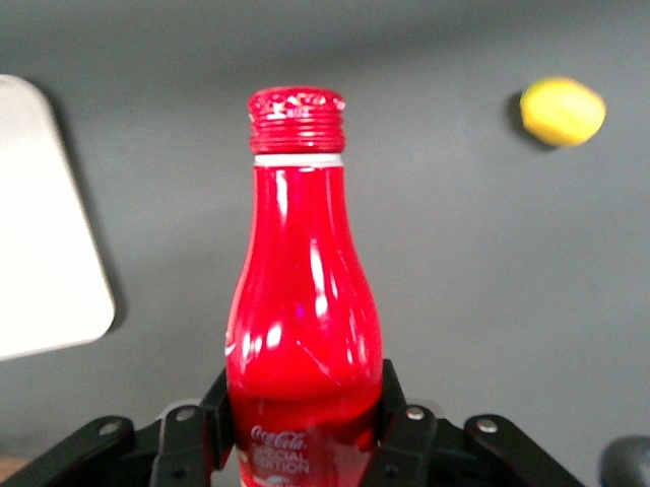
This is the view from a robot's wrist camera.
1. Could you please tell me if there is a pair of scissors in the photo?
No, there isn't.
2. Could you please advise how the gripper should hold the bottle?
Grip it firmly but gently around its body and keep it upright.
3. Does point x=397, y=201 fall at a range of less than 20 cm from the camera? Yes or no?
no
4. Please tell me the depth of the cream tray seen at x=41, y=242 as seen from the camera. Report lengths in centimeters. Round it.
40 cm
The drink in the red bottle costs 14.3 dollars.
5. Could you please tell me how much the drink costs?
14.3 dollars
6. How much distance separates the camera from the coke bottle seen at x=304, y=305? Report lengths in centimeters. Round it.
12 cm
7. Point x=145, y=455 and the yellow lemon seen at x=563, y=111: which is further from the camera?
the yellow lemon seen at x=563, y=111
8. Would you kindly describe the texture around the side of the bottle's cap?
Ridged, with horizontal rings
